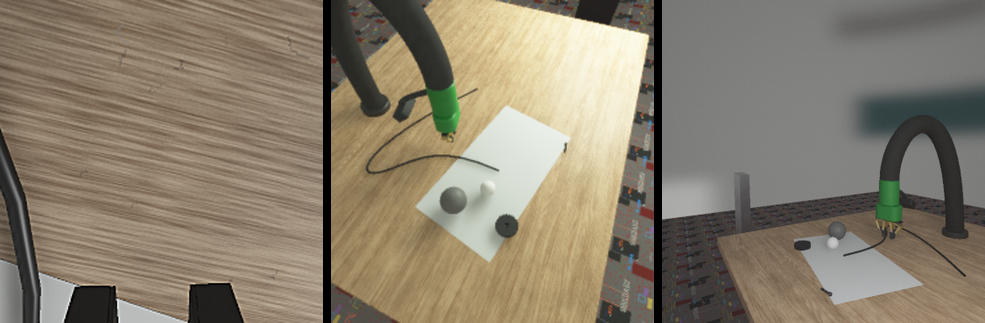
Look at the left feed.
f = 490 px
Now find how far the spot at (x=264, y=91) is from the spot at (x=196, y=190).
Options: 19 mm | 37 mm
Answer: 37 mm
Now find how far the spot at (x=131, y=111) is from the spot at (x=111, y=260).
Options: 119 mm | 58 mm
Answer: 58 mm
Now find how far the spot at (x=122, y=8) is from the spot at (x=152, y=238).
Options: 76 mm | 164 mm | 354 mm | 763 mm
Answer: 76 mm
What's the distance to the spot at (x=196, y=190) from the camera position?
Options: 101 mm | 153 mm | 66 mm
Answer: 153 mm
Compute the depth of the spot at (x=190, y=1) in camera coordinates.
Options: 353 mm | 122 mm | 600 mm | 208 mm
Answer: 122 mm
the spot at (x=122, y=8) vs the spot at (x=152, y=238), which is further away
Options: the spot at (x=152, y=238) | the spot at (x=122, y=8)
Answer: the spot at (x=152, y=238)
